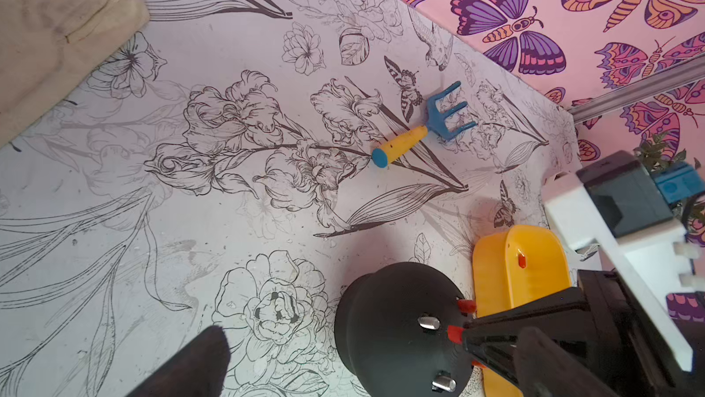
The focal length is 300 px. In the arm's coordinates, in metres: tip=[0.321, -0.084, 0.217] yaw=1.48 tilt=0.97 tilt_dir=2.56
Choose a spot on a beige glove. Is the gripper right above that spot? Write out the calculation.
Beige glove: at (34, 9)
Going straight down, the gripper lands at: (238, 311)
Offset right in the image ≈ -0.174 m
Offset up in the image ≈ 0.201 m
Image right, in the arm's axes = (cos(yaw), sin(yaw)) = (cos(1.48), sin(1.48)) = (0.091, 0.996)
Image up, in the arm's axes = (-sin(yaw), cos(yaw)) = (-0.996, 0.091)
Move = offset right * image right + offset up * image up = -0.174 * (0.091, 0.996) + 0.201 * (-0.996, 0.091) = (-0.216, -0.155) m
Target = tip + move = (0.321, -0.084) + (-0.216, -0.155) = (0.105, -0.239) m
Distance to move = sqrt((-0.216)^2 + (-0.155)^2) = 0.266 m
Lined up (within 0.02 m)? 0.266 >= 0.02, so no
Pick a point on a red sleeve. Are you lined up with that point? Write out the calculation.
Red sleeve: at (456, 333)
Going straight down, the gripper lands at: (238, 311)
Offset right in the image ≈ 0.126 m
Offset up in the image ≈ -0.013 m
Image right, in the arm's axes = (cos(yaw), sin(yaw)) = (cos(1.48), sin(1.48)) = (0.091, 0.996)
Image up, in the arm's axes = (-sin(yaw), cos(yaw)) = (-0.996, 0.091)
Move = offset right * image right + offset up * image up = 0.126 * (0.091, 0.996) + (-0.013) * (-0.996, 0.091) = (0.024, 0.124) m
Target = tip + move = (0.321, -0.084) + (0.024, 0.124) = (0.345, 0.040) m
Distance to move = sqrt(0.024^2 + 0.124^2) = 0.126 m
Lined up (within 0.02 m)? 0.126 >= 0.02, so no
